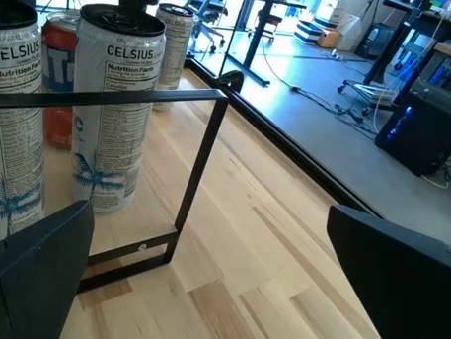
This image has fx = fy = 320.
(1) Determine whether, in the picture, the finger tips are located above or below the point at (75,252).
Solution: above
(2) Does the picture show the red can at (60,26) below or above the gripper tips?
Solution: above
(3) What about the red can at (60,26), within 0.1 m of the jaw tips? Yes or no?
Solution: no
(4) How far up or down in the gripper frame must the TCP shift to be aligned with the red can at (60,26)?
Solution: up: 0.068 m
